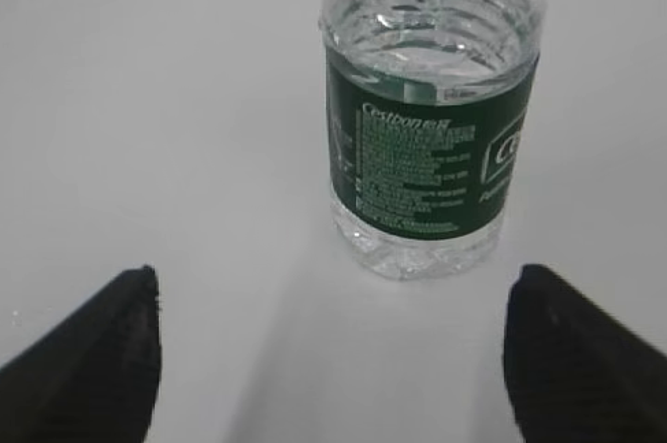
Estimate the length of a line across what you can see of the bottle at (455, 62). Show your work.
Physical size ≈ 5.5 cm
Edges: (328, 62), (536, 62)
Apparent size = 536 − 328 = 208 px
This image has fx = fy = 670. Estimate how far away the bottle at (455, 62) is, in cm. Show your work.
Depth = focal length × physical size ÷ apparent size = 670 × 5.5 ÷ 208 = 17.7 cm
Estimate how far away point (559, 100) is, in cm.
29.0
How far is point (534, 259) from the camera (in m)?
0.23
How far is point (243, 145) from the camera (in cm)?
27.6
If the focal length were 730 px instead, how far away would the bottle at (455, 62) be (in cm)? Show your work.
Depth = focal length × physical size ÷ apparent size = 730 × 5.5 ÷ 208 = 19.3 cm
